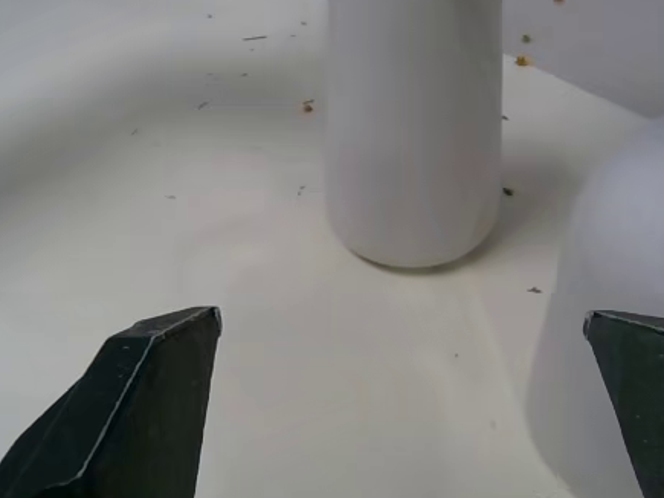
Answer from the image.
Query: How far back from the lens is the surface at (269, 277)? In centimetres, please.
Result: 27.2 cm.
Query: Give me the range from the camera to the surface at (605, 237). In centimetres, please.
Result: 14.5 cm.
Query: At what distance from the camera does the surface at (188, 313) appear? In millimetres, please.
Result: 99 mm.
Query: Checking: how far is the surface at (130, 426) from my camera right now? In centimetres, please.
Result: 6.6 cm.
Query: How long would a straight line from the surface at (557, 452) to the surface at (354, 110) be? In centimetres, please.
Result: 13.9 cm.
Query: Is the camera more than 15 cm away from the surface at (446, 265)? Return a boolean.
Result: True
